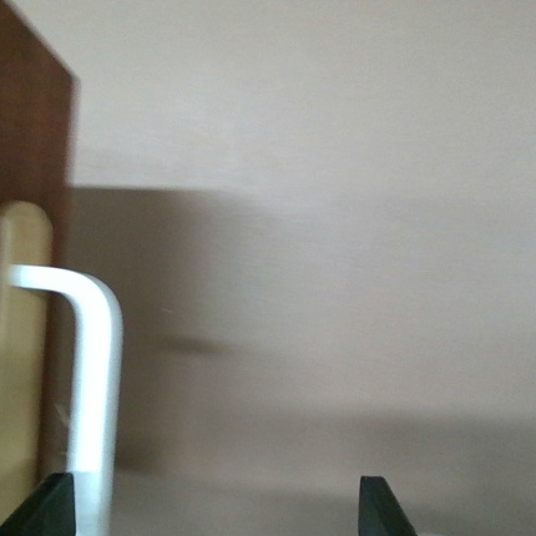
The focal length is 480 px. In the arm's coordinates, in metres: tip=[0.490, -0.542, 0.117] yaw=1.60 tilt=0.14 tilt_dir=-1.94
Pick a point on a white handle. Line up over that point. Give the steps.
White handle: pixel (90, 399)
Where the gripper would land: (261, 400)
Offset right in the image ~ -0.036 m
Offset up in the image ~ 0.033 m
Image right, in the arm's axes = (cos(yaw), sin(yaw)) = (cos(1.60), sin(1.60)) = (-0.029, 1.000)
Image up, in the arm's axes = (-sin(yaw), cos(yaw)) = (-1.000, -0.029)
Move = offset right * image right + offset up * image up = -0.036 * (-0.029, 1.000) + 0.033 * (-1.000, -0.029) = (-0.032, -0.037) m
Goal = tip + move = (0.490, -0.542) + (-0.032, -0.037) = (0.458, -0.579) m
Length of the move = sqrt((-0.032)**2 + (-0.037)**2) = 0.049 m
Lined up already (within 0.02 m)? 0.049 >= 0.02, so no
